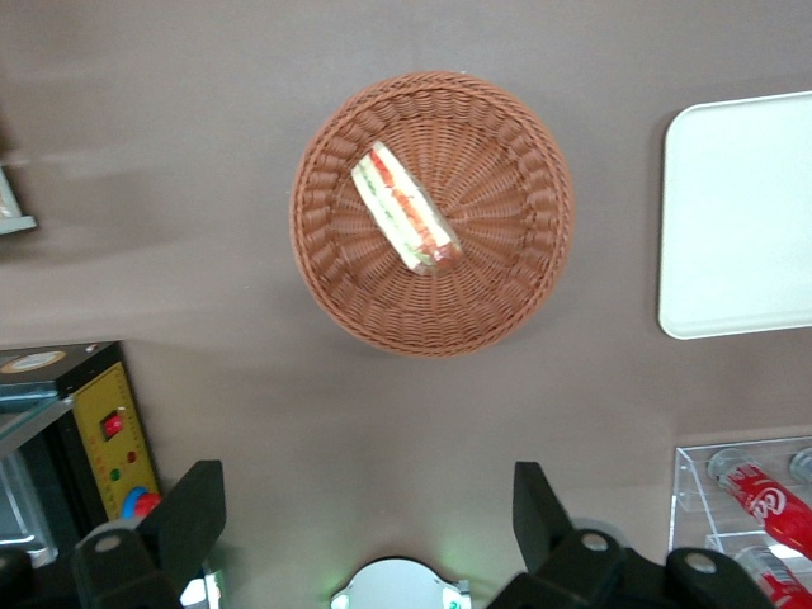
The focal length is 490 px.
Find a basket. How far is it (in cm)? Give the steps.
Location: (489, 164)
Endpoints: (432, 72), (432, 355)
Size in the image = 355 - 72 = 283 px
Actual size ≈ 28.9 cm
Distance = focal length * actual size / size in the image = 490 * 28.9 / 283 = 50.0 cm
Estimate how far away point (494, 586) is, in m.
0.714
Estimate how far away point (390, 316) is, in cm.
57.1
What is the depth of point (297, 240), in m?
0.512
